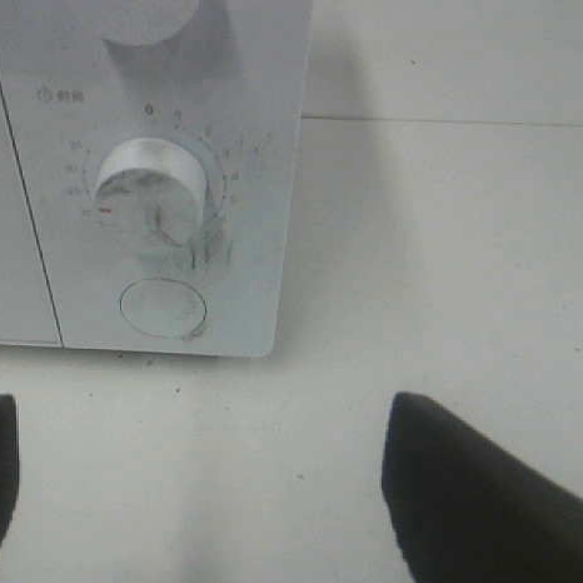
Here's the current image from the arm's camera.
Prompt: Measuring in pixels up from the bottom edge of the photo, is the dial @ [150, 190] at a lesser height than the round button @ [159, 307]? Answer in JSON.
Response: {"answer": "no"}

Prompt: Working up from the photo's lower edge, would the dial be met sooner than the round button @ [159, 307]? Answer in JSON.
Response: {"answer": "no"}

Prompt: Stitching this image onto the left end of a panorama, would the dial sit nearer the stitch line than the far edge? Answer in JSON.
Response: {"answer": "no"}

